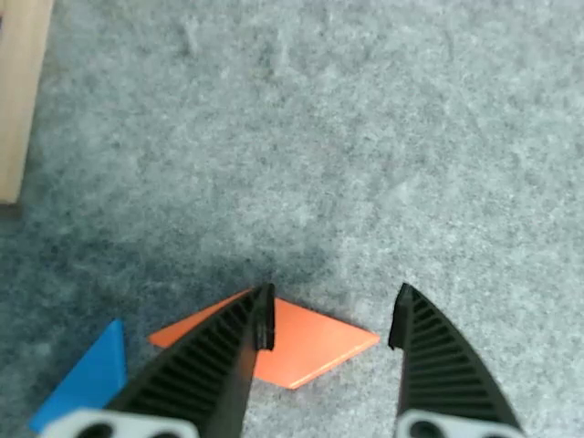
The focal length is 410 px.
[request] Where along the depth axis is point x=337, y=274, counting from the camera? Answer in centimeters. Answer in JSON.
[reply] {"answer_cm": 15.1}
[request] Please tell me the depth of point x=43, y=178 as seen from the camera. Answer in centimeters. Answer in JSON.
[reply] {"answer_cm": 13.2}
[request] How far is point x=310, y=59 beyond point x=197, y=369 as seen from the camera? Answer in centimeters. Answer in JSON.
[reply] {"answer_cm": 7.6}
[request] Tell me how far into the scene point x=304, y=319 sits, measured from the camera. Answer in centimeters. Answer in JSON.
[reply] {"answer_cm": 13.7}
